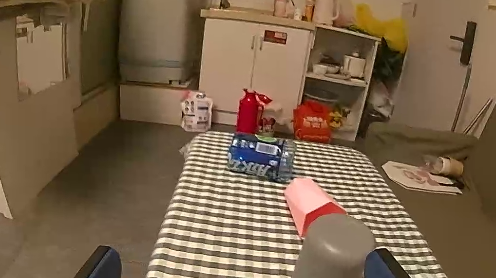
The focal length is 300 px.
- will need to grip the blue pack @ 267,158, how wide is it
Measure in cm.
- 6.8cm.
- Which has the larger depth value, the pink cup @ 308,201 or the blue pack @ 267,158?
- The blue pack.
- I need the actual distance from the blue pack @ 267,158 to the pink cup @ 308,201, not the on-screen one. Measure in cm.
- 13.6cm.
